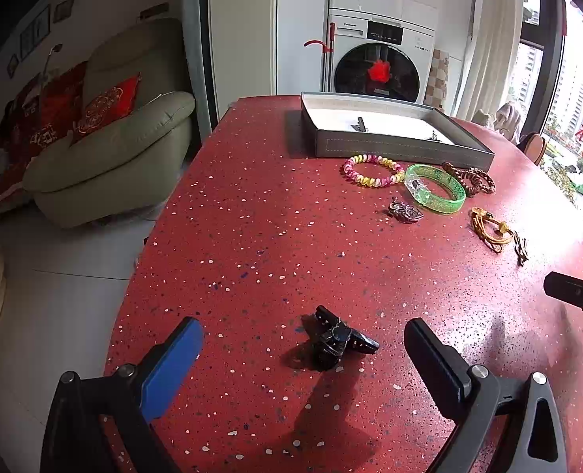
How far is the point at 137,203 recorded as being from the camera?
0.897 metres

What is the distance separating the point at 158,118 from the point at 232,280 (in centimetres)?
81.5

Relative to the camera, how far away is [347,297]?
0.511ft

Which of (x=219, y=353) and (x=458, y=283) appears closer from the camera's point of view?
(x=219, y=353)

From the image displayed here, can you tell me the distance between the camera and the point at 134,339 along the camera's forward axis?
0.132 meters

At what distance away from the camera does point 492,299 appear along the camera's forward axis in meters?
0.144

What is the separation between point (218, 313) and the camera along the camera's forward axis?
0.493ft

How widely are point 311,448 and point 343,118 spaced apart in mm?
439

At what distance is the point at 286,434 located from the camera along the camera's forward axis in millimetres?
98

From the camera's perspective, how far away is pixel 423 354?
0.080 m

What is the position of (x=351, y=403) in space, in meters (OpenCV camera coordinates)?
(0.032, 0.092, 0.108)

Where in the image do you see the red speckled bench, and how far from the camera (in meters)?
(261, 236), 0.197 meters

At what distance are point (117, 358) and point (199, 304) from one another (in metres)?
0.077

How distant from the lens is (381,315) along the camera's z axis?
0.145 m

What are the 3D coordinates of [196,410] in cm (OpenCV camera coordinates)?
(-5.6, 9.8, 10.5)

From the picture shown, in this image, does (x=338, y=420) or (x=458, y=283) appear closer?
(x=338, y=420)

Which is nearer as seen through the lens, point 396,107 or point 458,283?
point 458,283

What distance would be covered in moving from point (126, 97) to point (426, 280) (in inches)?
55.52
